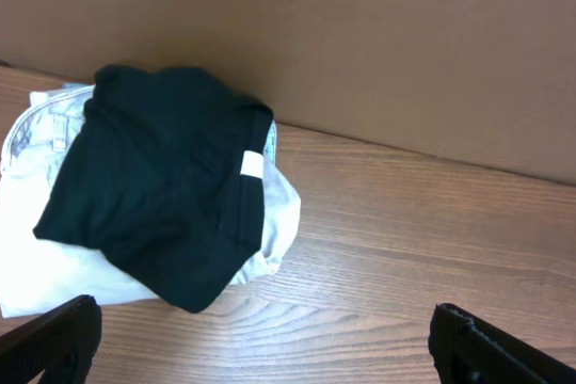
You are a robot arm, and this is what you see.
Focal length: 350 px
What's the horizontal offset of the black garment seen at column 156, row 203 from the tool tip in this view (m)? Digits only. Positive means right.
Answer: -0.110
Where does the small white label seen at column 253, row 159 sit, left or right, with respect to the gripper?
Answer: left
how far left-right is the cloth seen at column 43, row 271 relative to the hand
Use m. Digits only. Positive means right.
Answer: -0.211
